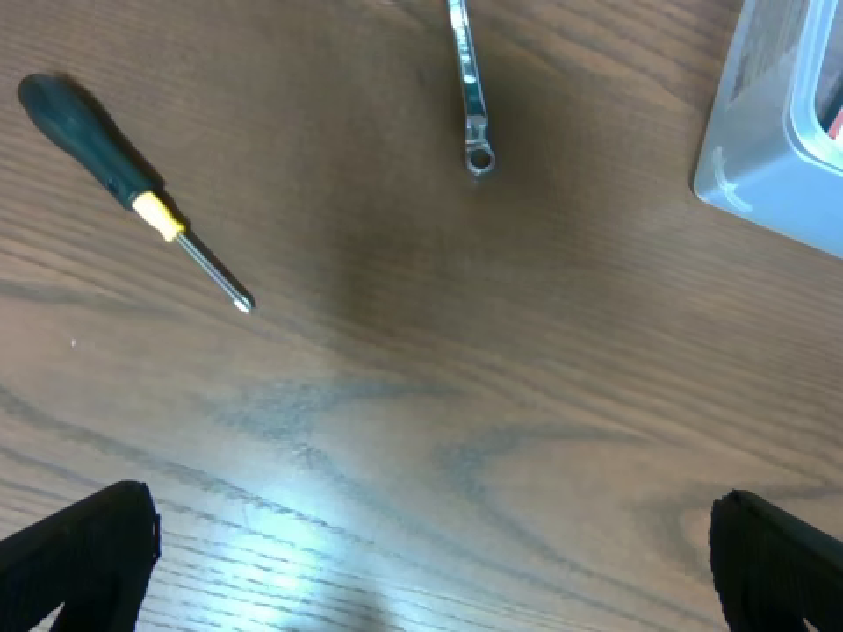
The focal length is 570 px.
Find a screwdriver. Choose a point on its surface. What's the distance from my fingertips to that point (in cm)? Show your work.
Where the fingertips would meet: pixel (429, 517), depth ≈ 9.5 cm
Screwdriver: pixel (78, 129), depth ≈ 26.3 cm
Forward = object depth - fingertip depth = 26.3 - 9.5 = 16.8 cm
Right of the fingertips ≈ -16.6 cm
Down from the fingertips ≈ -12.1 cm
Straight-line distance = sqrt(forward^2 + right^2 + down^2) = sqrt(16.8^2 + (-16.6)^2 + (-12.1)^2) = 26.5 cm
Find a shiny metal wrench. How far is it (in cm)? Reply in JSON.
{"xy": [480, 155], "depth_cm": 29.9}
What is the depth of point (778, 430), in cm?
30.6
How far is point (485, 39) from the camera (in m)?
0.308
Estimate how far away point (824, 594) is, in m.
0.069
